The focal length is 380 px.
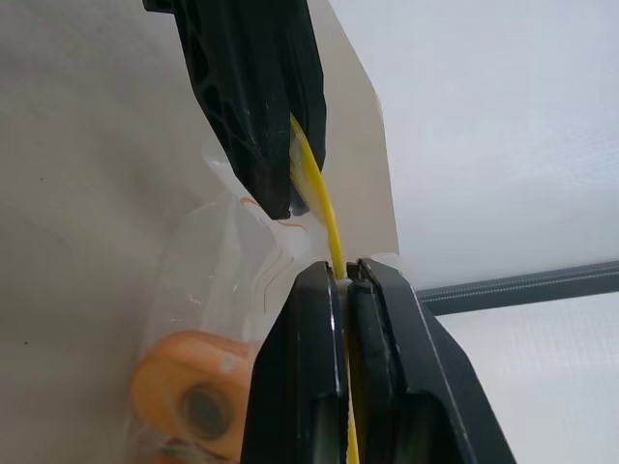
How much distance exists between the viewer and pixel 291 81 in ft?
0.317

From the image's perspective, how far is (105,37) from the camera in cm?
21.7

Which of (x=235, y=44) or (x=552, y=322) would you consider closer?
(x=235, y=44)

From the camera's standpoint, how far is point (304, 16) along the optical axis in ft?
0.306

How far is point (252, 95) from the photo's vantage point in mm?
94

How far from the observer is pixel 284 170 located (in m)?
0.104

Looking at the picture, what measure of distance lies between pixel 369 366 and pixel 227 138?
0.072m

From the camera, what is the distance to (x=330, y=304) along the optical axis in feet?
0.229

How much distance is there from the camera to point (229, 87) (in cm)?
9.2

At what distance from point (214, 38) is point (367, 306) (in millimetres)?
71

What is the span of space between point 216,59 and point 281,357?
71 millimetres

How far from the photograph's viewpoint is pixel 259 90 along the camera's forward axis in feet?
0.306

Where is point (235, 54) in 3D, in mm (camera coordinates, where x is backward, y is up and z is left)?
(-91, 42, 17)

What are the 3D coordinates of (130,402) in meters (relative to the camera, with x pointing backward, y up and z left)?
(-0.172, -0.078, 0.079)

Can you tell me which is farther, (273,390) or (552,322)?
(552,322)

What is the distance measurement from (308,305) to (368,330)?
0.012 m

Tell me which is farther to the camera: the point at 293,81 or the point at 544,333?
the point at 544,333
